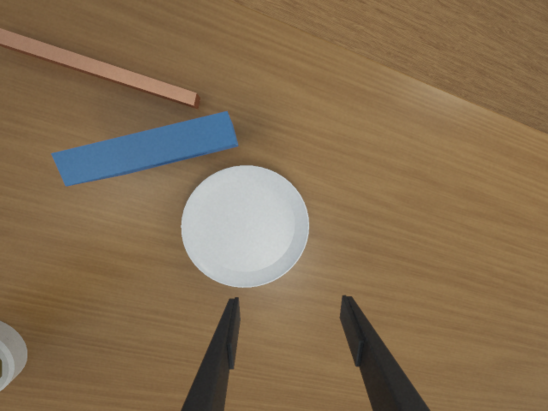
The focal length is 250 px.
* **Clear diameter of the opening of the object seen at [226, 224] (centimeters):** 14 cm
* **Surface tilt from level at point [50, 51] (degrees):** 0 degrees
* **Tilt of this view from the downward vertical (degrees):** 14 degrees
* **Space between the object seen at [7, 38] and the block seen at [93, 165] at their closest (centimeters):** 2 cm
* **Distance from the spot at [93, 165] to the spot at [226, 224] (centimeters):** 14 cm
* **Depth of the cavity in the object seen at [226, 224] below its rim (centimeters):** 1 cm
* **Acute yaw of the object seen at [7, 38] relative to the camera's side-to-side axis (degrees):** 17 degrees
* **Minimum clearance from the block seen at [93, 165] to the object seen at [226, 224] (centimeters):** 2 cm
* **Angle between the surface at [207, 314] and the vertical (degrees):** 90 degrees
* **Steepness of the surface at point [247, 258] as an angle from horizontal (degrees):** 0 degrees
